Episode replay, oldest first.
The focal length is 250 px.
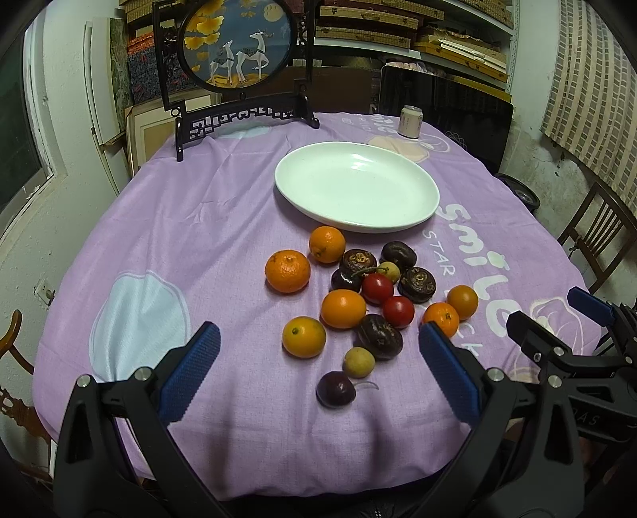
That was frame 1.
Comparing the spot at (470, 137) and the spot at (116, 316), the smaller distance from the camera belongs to the spot at (116, 316).
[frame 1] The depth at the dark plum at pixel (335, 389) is 15 centimetres.
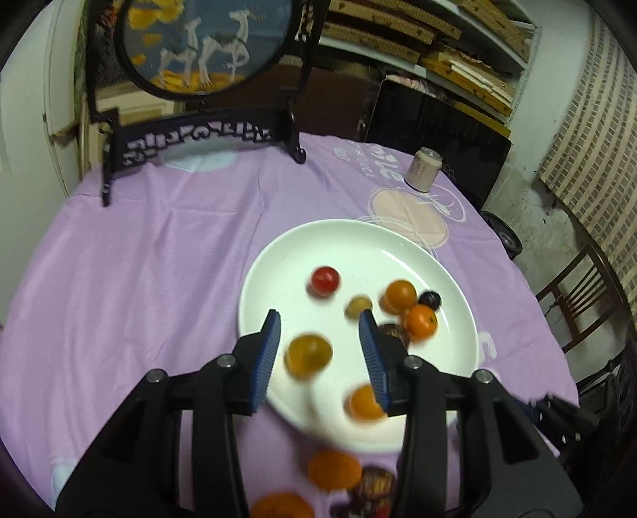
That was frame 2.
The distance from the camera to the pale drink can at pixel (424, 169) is 47 centimetres.
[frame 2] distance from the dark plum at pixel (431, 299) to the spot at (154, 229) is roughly 34 centimetres
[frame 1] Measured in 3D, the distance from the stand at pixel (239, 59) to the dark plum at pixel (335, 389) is 67 centimetres.
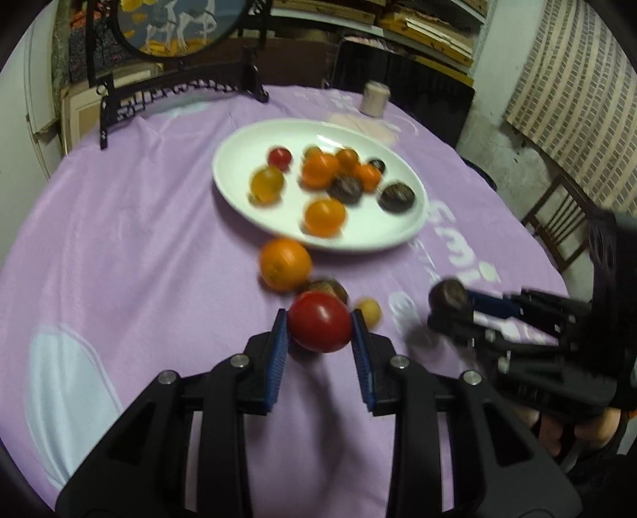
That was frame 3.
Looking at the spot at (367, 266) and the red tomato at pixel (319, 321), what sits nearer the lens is the red tomato at pixel (319, 321).
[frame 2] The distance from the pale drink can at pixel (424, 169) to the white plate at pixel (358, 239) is 29 centimetres.
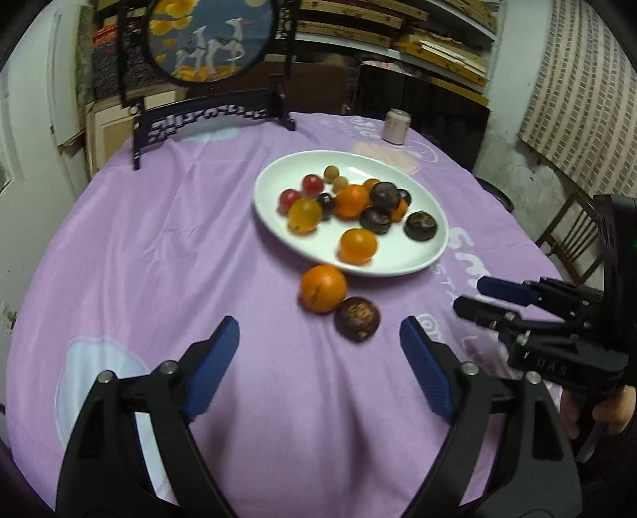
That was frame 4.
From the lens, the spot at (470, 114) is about 115 centimetres away.
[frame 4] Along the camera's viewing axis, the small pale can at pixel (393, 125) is 55 centimetres out.
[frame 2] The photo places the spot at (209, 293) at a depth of 23 centimetres.
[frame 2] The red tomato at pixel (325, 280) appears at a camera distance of 23 centimetres.
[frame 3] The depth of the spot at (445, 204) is 33 centimetres.
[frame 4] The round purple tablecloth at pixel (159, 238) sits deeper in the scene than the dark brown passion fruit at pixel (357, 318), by 4 centimetres.
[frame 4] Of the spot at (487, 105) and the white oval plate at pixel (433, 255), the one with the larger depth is the spot at (487, 105).
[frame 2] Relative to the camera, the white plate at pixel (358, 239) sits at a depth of 31 centimetres.
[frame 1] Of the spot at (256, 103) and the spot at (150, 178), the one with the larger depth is the spot at (256, 103).
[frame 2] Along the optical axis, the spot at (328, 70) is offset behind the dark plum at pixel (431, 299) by 62 centimetres.
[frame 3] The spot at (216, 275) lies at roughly 19 centimetres from the camera.
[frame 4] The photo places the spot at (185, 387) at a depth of 6 centimetres.
